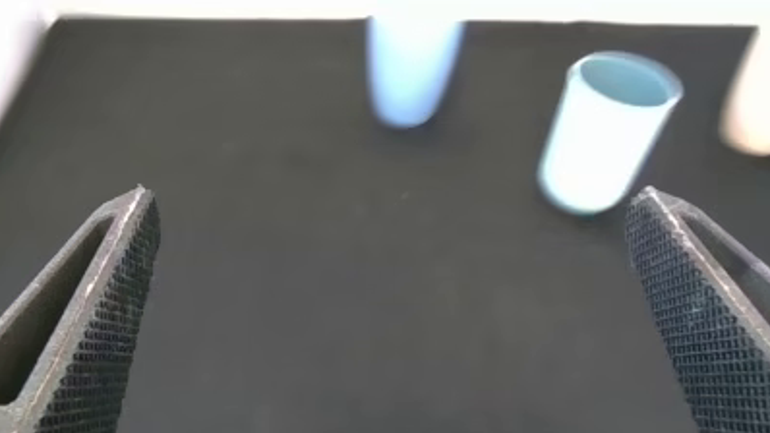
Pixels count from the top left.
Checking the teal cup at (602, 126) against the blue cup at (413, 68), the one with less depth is the teal cup.
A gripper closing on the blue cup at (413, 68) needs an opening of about 69 millimetres.
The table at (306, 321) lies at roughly 394 millimetres from the camera.
